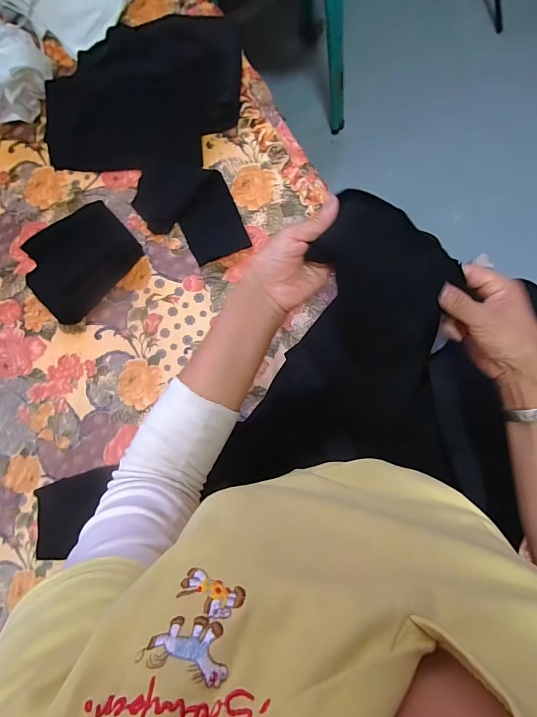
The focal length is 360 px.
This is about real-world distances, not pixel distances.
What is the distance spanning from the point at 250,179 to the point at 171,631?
621 mm

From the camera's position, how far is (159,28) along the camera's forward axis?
0.580 meters

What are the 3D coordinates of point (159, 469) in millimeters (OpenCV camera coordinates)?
(-97, 99, 326)

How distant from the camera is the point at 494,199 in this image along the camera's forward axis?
1.672 metres

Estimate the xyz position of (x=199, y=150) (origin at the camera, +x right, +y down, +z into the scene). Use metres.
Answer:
(-0.119, -0.359, 0.630)

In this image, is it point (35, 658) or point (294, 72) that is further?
point (294, 72)

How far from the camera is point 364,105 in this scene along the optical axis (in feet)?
5.109

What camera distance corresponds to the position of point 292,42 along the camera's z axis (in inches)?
48.76

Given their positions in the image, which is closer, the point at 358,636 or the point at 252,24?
the point at 358,636

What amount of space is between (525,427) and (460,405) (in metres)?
0.146

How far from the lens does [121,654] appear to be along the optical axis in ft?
0.487

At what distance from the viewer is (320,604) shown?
0.168 m

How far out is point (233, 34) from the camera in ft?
1.992

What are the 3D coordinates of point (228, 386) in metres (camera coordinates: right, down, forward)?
(-0.038, 0.027, 0.345)

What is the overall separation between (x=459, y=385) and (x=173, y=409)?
37.8 cm

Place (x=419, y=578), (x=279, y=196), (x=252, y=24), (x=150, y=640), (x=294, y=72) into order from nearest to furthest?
(x=150, y=640) → (x=419, y=578) → (x=279, y=196) → (x=252, y=24) → (x=294, y=72)

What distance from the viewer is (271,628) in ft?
0.508

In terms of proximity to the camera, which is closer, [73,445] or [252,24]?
[73,445]

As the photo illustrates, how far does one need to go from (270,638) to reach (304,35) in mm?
1609

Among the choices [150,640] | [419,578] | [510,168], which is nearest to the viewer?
[150,640]

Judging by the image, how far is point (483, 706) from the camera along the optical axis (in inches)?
5.71

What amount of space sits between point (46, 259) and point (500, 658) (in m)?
0.717

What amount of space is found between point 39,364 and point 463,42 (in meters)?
1.718
